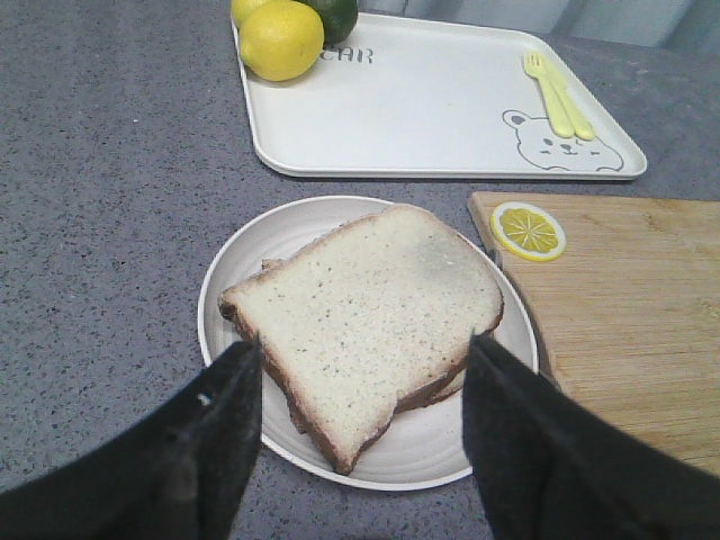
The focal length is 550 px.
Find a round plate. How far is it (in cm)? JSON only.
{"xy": [419, 455], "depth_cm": 29.6}
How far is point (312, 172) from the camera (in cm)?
42.2
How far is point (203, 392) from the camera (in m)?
0.090
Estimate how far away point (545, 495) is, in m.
0.080
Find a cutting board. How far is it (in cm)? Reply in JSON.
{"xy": [623, 308], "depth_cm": 39.8}
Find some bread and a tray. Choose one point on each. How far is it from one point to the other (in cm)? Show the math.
Bread: at (366, 320), depth ~ 29.4 cm
Tray: at (416, 98), depth ~ 54.8 cm
Difference across the image ~ 19.3 cm
Depth difference = 54.8 - 29.4 = 25.4 cm
Straight-line distance = sqrt(difference across the image**2 + depth difference**2) = sqrt(19.3**2 + 25.4**2) = 31.9 cm
